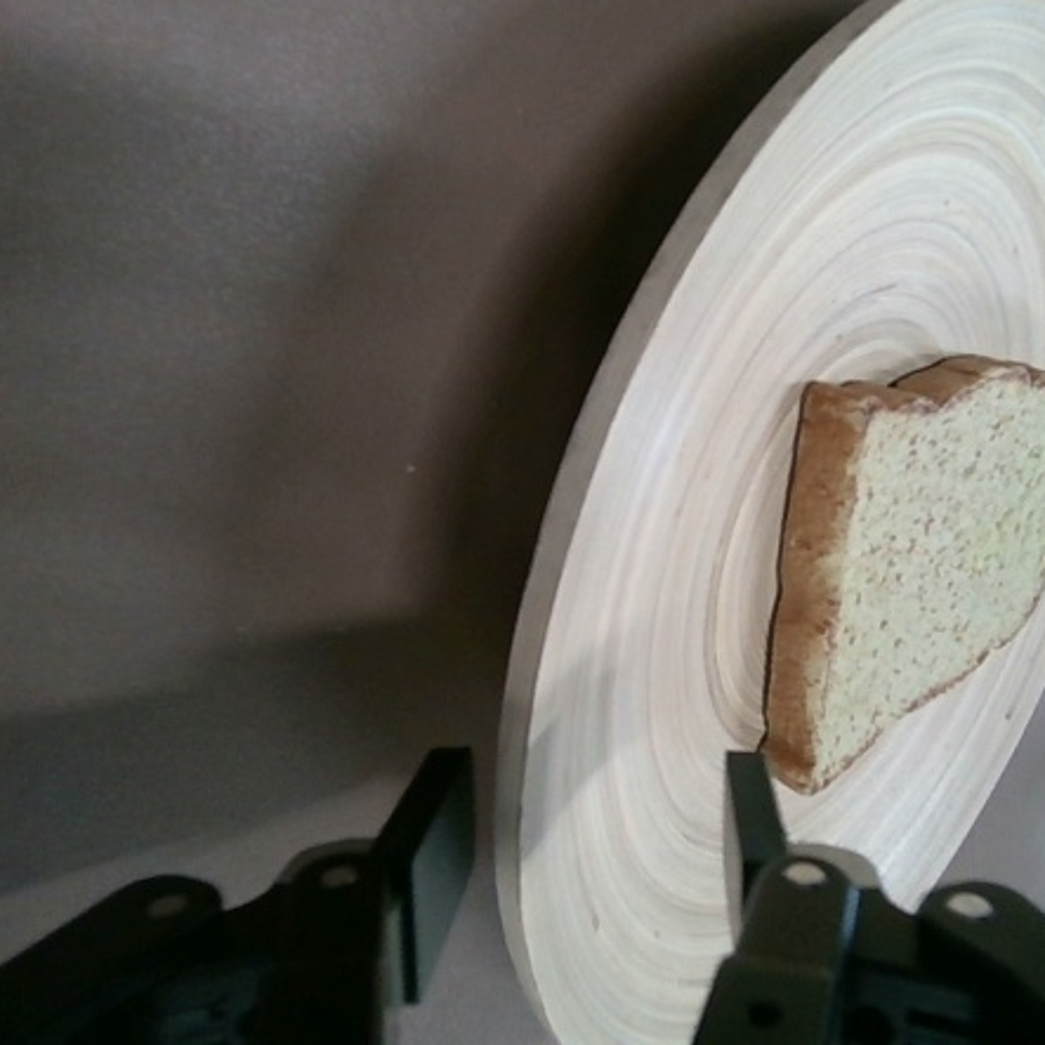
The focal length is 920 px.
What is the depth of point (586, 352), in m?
0.191
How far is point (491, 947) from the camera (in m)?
0.226
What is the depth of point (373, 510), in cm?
16.2
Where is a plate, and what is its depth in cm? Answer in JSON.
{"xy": [671, 621], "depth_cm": 21.0}
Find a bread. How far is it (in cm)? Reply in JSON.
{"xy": [918, 562], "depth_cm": 27.1}
